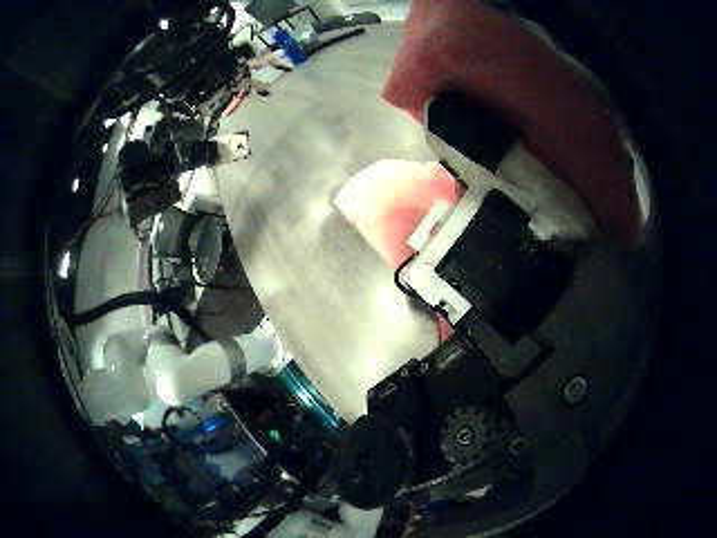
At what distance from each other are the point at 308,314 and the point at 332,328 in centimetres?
5.1

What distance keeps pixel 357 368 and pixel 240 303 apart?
1.714m

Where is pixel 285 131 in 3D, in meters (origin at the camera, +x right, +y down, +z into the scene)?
(-0.177, -0.354, 0.355)

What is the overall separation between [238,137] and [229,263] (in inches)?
76.54

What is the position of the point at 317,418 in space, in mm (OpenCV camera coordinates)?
(-95, 417, 350)

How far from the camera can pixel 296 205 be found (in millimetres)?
310

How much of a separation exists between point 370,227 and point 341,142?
224 mm

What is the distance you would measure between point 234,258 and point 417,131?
1.923 meters

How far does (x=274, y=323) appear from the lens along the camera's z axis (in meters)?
0.312

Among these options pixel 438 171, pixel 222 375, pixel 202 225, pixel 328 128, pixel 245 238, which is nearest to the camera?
pixel 438 171

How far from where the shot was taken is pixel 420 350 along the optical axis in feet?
0.701

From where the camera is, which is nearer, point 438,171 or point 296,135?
point 438,171

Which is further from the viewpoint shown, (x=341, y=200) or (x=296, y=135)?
(x=296, y=135)

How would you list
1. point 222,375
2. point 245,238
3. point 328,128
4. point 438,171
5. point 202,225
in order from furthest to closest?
1. point 202,225
2. point 245,238
3. point 328,128
4. point 222,375
5. point 438,171

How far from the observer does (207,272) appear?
3.470 feet

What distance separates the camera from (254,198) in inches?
14.38

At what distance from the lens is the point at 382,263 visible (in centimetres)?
24.3

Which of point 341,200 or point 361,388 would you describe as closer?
point 341,200

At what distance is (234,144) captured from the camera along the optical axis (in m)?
0.116

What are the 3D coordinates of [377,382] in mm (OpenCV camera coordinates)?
(40, 185, 231)

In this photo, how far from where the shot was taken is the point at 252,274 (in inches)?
13.60

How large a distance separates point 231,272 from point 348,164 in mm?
1852

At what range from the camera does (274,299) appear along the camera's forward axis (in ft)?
1.031
